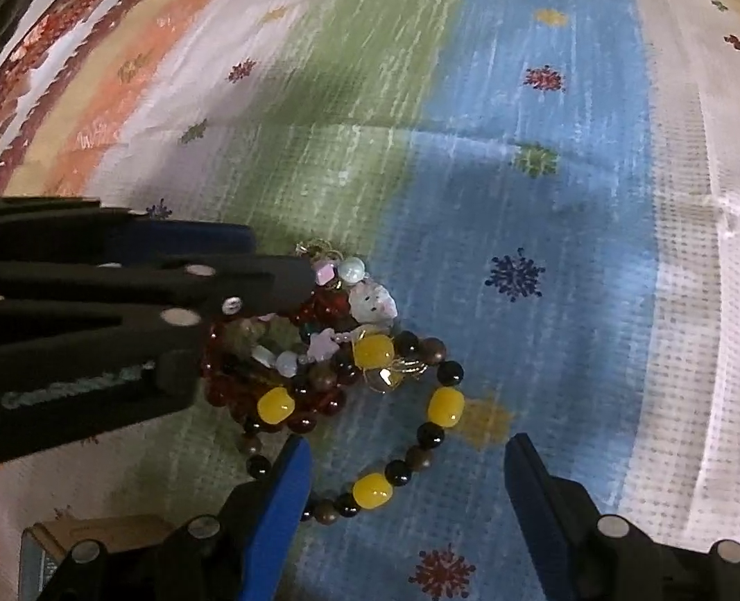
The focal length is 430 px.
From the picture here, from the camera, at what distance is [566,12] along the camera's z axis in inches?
8.18

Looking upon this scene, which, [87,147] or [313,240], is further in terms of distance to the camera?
[87,147]

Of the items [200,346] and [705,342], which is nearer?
[200,346]

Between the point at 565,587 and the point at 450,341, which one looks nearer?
the point at 565,587

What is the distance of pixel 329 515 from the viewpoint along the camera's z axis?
0.145 m

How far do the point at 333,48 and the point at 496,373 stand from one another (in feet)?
0.699

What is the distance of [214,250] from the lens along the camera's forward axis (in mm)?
147

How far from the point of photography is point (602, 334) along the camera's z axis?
0.477 ft

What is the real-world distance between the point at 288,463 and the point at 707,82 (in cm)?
29.2

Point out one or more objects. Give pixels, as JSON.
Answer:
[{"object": "black-and-yellow bracelet", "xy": [383, 434]}]

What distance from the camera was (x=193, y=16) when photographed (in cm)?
29.5

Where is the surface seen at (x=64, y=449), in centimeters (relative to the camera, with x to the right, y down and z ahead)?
(-17.2, 7.6, 18.1)

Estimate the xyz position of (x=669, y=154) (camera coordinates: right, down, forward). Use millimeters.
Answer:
(144, -77, 163)

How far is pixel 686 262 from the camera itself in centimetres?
14.5

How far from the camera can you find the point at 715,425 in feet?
0.395

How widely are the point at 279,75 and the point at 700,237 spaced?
24.5cm

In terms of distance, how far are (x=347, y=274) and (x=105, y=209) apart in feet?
0.323

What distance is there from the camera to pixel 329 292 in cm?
17.2
